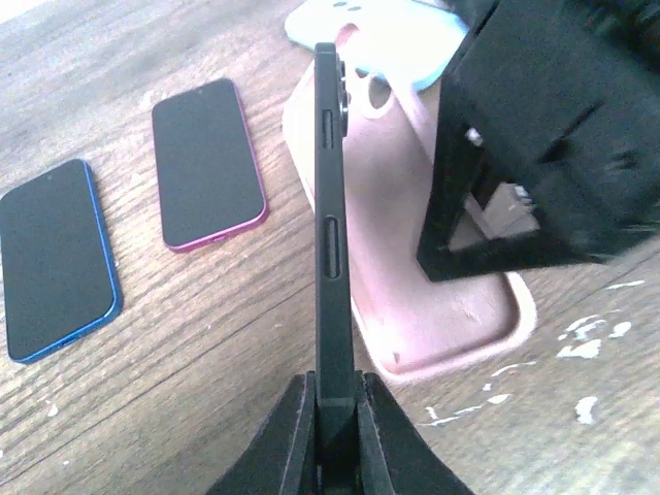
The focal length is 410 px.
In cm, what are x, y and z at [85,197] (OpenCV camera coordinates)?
(-17.9, -3.8, 28.7)

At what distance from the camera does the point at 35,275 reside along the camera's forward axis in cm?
26.2

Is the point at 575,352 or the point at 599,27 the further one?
the point at 575,352

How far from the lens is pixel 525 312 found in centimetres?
13.6

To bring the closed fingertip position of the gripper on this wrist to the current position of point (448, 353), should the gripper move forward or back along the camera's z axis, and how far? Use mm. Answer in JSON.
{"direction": "forward", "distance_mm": 65}

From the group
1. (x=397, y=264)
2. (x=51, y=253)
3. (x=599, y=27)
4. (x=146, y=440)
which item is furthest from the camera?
(x=51, y=253)

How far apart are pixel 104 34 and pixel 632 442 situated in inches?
21.26

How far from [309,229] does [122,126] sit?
0.673 ft

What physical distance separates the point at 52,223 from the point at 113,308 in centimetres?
9.6

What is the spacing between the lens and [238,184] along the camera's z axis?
0.27 meters

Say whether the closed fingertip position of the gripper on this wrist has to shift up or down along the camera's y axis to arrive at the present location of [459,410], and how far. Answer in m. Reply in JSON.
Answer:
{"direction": "down", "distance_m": 0.040}

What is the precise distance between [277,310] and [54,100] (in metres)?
0.32

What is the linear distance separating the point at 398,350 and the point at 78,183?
263 mm

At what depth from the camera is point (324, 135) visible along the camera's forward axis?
118mm

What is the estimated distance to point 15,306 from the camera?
9.96 inches

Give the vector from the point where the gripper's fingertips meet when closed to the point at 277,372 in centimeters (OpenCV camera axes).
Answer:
(-3.0, 2.9, 11.6)

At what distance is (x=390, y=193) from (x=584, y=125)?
11.6 cm

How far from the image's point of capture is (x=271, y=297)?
9.18 inches

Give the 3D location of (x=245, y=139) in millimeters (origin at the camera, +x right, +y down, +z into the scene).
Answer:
(-63, -80, 289)

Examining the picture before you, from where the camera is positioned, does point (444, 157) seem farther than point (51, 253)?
No

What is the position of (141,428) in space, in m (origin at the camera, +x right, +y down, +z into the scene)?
(-0.100, 0.093, 0.209)

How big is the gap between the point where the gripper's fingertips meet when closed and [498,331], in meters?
0.08

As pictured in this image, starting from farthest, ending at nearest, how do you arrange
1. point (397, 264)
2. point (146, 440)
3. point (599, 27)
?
point (146, 440) > point (397, 264) > point (599, 27)

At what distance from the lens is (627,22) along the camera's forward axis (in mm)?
69

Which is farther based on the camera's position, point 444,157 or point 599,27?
point 444,157

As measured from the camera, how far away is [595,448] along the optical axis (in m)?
0.17

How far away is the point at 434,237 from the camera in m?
0.15
